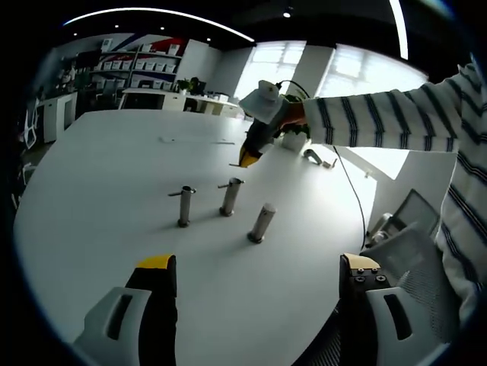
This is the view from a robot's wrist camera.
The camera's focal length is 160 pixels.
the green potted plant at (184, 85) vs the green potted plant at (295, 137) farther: the green potted plant at (184, 85)
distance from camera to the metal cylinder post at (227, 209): 26.7 centimetres
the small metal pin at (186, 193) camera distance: 18.9 centimetres
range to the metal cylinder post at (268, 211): 21.5 centimetres
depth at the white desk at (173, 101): 228.5 centimetres
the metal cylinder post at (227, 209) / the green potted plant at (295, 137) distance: 73.2 centimetres
